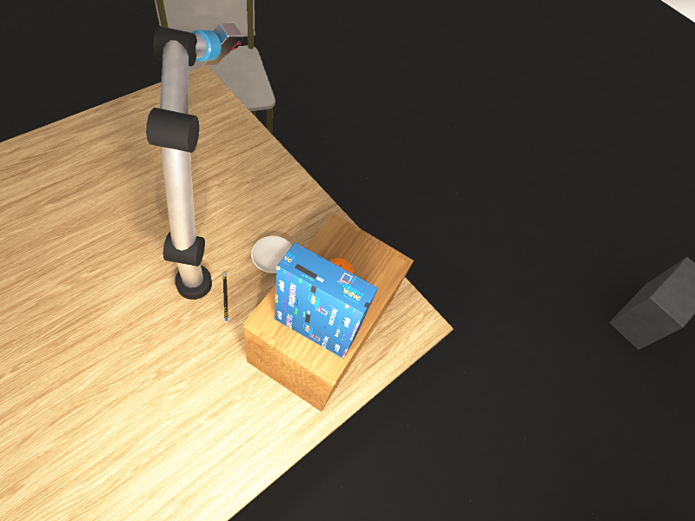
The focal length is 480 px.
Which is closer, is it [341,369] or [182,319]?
[341,369]

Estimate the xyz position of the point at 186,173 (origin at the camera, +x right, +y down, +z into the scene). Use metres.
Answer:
(-0.304, -0.165, 0.905)

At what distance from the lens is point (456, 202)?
8.699 ft

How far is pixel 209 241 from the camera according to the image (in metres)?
1.290

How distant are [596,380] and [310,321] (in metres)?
1.886

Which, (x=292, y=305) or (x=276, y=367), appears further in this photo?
(x=276, y=367)

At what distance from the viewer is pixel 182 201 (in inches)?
37.15

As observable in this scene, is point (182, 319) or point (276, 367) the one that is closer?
point (276, 367)

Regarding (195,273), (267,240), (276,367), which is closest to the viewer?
(276,367)

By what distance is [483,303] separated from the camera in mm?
2358

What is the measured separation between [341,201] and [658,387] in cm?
178.2

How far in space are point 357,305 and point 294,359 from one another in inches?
9.50

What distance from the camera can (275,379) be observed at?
1121 millimetres

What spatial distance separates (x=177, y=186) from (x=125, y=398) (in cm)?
50.1

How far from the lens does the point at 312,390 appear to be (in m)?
1.019

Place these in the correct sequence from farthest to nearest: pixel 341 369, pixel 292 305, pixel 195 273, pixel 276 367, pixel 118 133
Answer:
1. pixel 118 133
2. pixel 195 273
3. pixel 276 367
4. pixel 341 369
5. pixel 292 305

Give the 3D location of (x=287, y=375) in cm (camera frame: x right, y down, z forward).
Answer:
(-12.9, 24.9, 103.7)

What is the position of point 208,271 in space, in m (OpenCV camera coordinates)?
(-0.352, 0.027, 1.210)

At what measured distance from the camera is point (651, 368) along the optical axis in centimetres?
231.7

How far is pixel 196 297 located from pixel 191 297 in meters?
0.012

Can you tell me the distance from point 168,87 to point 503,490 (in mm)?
1896

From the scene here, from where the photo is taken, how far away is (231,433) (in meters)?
1.061

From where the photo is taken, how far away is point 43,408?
1030 mm
